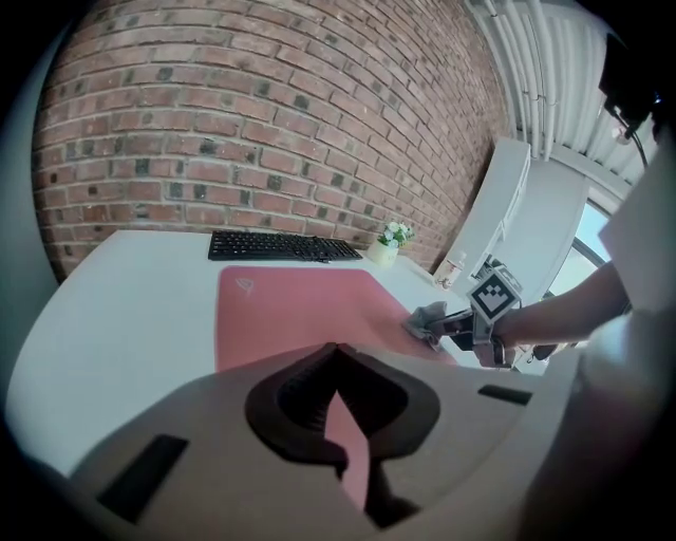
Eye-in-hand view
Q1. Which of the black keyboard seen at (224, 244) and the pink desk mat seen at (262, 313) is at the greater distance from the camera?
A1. black keyboard

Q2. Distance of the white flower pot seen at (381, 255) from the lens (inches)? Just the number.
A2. 23.1

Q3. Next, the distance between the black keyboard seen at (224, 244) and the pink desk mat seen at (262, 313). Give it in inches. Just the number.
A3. 8.1

